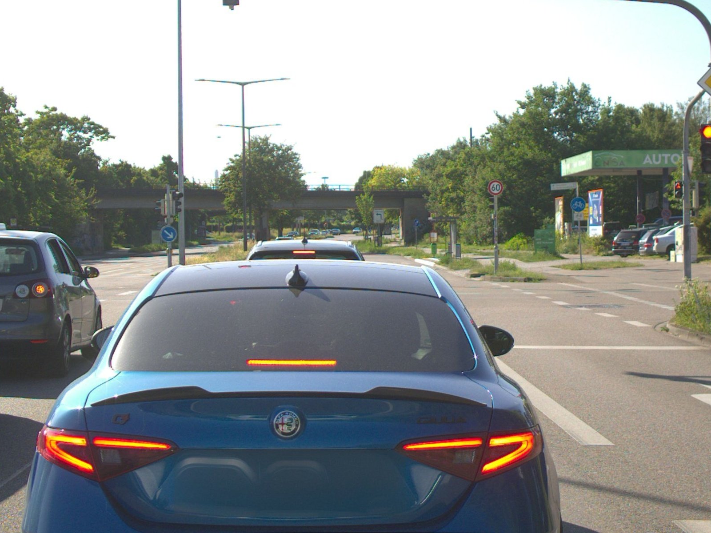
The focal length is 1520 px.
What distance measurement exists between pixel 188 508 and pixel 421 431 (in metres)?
0.74

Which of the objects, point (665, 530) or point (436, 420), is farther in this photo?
point (665, 530)

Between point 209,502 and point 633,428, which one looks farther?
point 633,428

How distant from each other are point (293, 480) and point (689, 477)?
5856mm

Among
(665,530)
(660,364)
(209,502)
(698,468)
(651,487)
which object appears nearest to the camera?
(209,502)

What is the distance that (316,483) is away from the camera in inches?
181

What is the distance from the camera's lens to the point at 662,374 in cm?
1743

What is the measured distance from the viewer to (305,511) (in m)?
4.60

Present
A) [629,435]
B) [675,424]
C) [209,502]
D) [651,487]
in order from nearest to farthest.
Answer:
[209,502], [651,487], [629,435], [675,424]

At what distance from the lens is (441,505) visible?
4637mm

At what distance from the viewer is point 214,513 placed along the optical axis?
4.45 meters

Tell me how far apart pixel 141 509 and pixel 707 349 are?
1703cm

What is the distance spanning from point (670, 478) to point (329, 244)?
22.0 ft

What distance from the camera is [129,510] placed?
4.65m

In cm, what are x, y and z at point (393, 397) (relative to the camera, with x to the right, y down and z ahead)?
(12, 41, 477)

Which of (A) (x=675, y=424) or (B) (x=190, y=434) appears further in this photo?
(A) (x=675, y=424)

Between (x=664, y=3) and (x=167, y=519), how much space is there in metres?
21.3

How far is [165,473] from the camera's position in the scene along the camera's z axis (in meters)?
4.56

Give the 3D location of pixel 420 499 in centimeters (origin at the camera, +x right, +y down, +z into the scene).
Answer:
(20, 71, 465)

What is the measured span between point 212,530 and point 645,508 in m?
4.65

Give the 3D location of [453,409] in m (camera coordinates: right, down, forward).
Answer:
(0.30, 0.44, 4.74)

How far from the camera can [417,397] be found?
4783 mm

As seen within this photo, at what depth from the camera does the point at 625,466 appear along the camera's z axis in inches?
404
